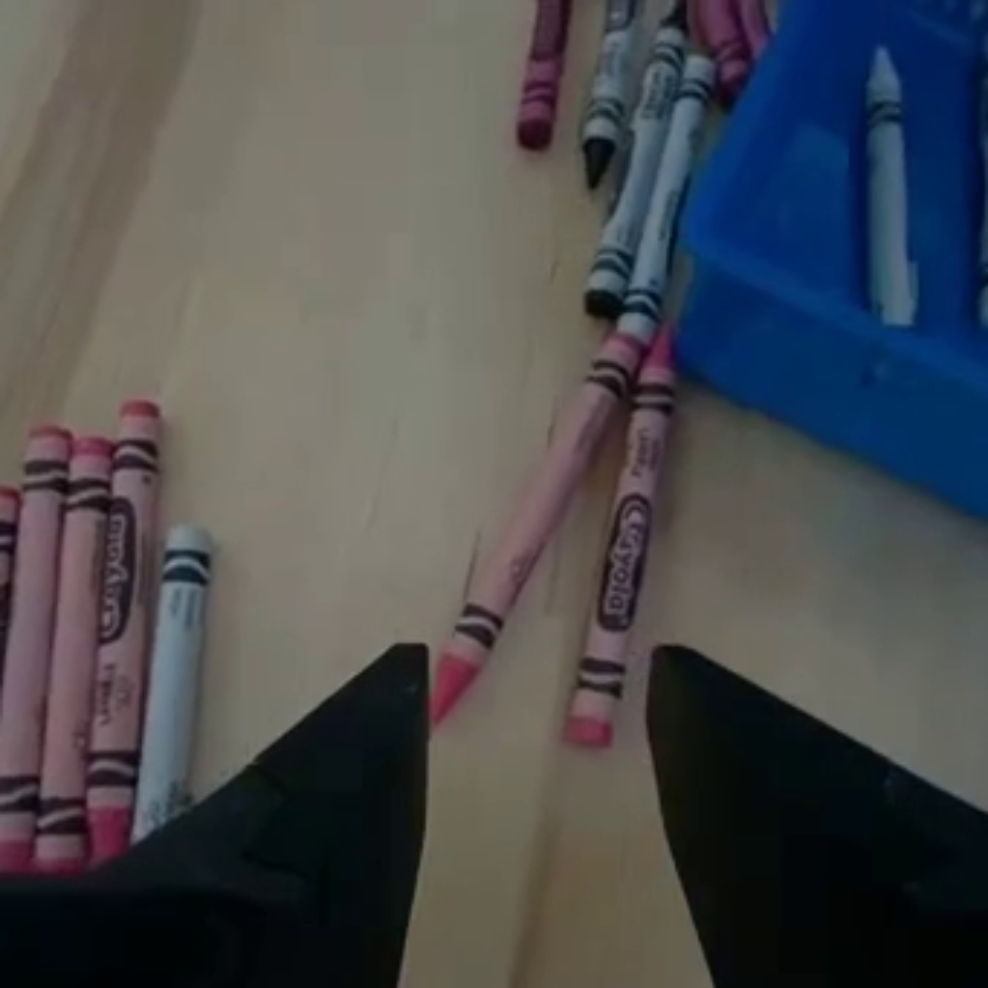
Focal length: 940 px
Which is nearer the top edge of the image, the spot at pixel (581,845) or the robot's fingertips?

The robot's fingertips

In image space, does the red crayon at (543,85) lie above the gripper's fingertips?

Yes

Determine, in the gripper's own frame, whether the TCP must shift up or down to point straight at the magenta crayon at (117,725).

Down

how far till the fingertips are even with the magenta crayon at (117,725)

5.3 cm

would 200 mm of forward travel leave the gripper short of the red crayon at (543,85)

No

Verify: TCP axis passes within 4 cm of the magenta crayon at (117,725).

No

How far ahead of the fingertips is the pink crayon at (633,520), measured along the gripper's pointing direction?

8.2 cm

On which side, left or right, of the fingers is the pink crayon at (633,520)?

Right

